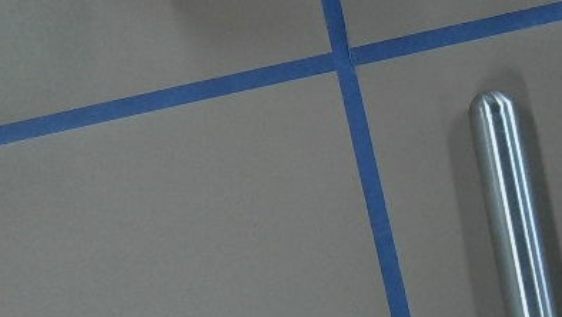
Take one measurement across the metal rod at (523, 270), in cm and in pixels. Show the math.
Physical size ≈ 2.2 cm
Opposite edges: (500, 275), (545, 267)
Size in pixels = √((545 − 500)² + (275 − 267)²) = 46 px
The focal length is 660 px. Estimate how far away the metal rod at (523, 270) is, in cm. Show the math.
Distance from the camera = focal length × physical size / size in pixels = 660 × 2.2 / 46 = 31.6 cm
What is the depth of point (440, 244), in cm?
34.6
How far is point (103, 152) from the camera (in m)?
0.346
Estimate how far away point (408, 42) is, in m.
0.348
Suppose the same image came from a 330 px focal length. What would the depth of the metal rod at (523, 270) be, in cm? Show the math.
Distance from the camera = focal length × physical size / size in pixels = 330 × 2.2 / 46 = 15.8 cm
